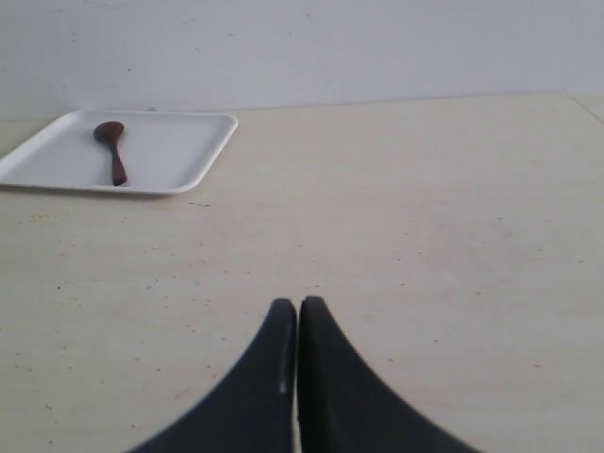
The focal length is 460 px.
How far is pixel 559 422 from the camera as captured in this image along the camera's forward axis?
0.871 feet

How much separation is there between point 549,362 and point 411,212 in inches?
6.94

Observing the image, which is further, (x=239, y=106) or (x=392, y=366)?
(x=239, y=106)

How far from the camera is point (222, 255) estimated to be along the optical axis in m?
0.404

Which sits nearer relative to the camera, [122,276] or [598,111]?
[122,276]

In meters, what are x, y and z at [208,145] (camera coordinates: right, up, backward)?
(-0.113, 0.076, -0.576)

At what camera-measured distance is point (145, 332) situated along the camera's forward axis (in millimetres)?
340

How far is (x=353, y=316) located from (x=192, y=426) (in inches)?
11.06

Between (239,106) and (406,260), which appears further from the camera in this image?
(239,106)

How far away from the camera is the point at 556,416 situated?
0.880 ft

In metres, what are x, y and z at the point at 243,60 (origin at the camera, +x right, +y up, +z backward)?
(-0.075, 0.197, -0.629)

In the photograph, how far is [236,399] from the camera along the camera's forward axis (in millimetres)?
75

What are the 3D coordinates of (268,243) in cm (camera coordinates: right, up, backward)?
(-2.8, -3.2, -41.5)

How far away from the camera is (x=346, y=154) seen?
0.539 meters

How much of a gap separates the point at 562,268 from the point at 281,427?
0.363m

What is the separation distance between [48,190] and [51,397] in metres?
0.281

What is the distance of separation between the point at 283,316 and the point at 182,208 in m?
0.378

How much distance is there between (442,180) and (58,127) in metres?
0.507

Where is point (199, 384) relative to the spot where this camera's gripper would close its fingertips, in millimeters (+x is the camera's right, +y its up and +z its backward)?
(-66, -81, -181)

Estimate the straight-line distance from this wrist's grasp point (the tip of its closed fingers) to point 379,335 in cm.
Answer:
21.8

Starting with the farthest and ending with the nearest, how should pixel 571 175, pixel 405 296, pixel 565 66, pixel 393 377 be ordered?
pixel 565 66 > pixel 571 175 > pixel 405 296 > pixel 393 377

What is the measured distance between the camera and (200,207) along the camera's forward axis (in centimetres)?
46.8

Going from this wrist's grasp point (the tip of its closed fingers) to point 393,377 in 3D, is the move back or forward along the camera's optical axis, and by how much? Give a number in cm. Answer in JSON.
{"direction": "forward", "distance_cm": 17.5}

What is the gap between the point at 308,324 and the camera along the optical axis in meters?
0.104

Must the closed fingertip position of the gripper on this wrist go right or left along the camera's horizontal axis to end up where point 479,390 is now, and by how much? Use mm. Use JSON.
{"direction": "right", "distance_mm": 108}

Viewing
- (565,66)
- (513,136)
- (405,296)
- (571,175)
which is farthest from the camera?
(565,66)

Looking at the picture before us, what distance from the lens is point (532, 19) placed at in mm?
593
